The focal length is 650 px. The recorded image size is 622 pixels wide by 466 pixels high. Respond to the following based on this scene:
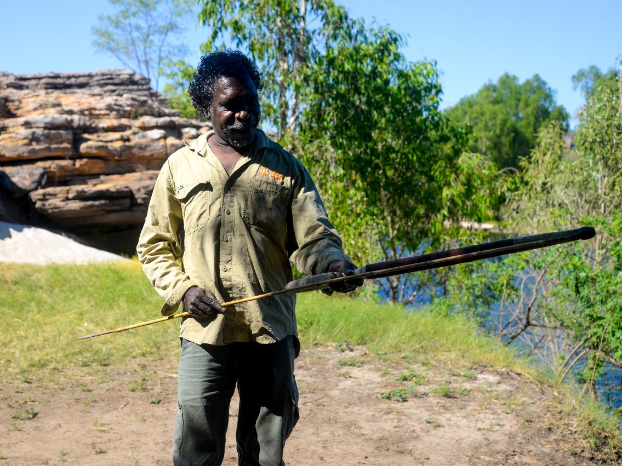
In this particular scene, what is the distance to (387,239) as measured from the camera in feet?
43.1

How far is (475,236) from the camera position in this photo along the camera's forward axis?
462 inches

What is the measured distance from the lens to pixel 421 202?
1256 centimetres

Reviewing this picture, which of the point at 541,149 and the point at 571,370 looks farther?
the point at 541,149

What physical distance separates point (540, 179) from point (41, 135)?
11988mm

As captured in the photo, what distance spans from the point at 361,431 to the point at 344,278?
2446 mm

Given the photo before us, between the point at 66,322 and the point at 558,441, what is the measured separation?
199 inches

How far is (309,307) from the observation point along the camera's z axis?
23.4 feet

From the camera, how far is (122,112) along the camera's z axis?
1839 cm

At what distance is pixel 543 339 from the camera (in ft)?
36.1

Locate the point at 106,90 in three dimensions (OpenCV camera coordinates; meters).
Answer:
(-6.86, -4.78, 21.88)

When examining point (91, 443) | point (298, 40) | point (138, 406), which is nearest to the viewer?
point (91, 443)

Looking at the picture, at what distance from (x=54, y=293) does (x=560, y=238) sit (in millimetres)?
7593

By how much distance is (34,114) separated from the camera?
1721cm

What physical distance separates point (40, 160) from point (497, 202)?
1140 centimetres

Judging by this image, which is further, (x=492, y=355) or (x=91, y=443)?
(x=492, y=355)

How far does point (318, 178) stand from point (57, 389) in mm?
6582

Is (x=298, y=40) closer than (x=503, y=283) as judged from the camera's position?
No

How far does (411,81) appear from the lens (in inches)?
462

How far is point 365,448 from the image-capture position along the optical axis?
4.06 m

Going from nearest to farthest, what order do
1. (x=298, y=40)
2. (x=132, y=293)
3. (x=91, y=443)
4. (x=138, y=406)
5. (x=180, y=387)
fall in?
1. (x=180, y=387)
2. (x=91, y=443)
3. (x=138, y=406)
4. (x=132, y=293)
5. (x=298, y=40)

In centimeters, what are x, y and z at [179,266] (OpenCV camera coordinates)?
(-52, 13, 256)

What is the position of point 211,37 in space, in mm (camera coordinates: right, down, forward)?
(-1683, -3302, 10994)
